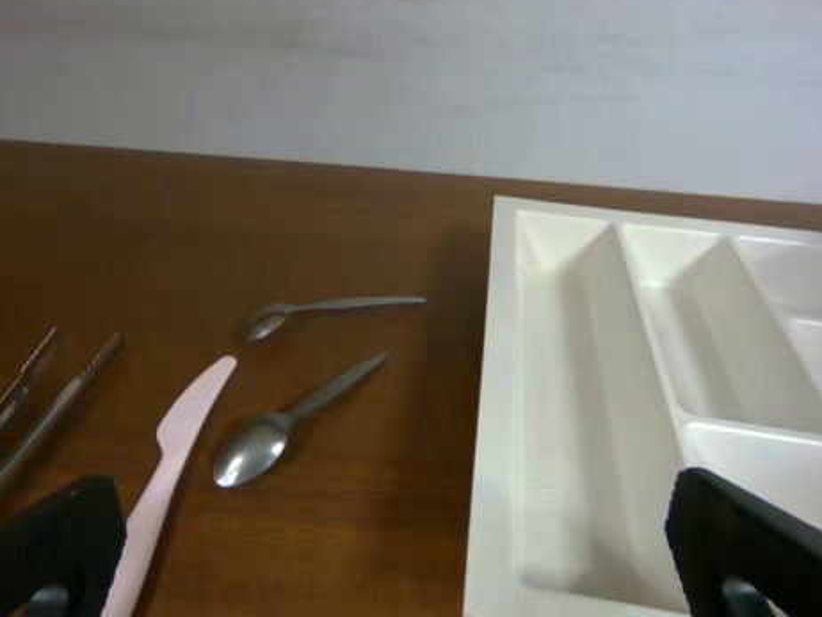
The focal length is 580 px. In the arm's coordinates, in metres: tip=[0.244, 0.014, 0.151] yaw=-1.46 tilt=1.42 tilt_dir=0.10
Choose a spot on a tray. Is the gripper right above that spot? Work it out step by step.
Tray: at (737, 349)
Going straight down, the gripper lands: below the image
Error right in the image ≈ 0.231 m
Error up in the image ≈ 0.233 m
Image right, in the arm's axes = (cos(yaw), sin(yaw)) = (cos(-1.46), sin(-1.46)) = (0.111, -0.994)
Image up, in the arm's axes = (-sin(yaw), cos(yaw)) = (0.994, 0.111)
Move = error right × image right + error up × image up = 0.231 × (0.111, -0.994) + 0.233 × (0.994, 0.111) = (0.257, -0.204) m
Goal = tip + move = (0.244, 0.014) + (0.257, -0.204) = (0.501, -0.190) m
Distance to move = √(0.257² + (-0.204)²) = 0.328 m
Lined up (within 0.02 m)? 0.328 ≥ 0.02, so no
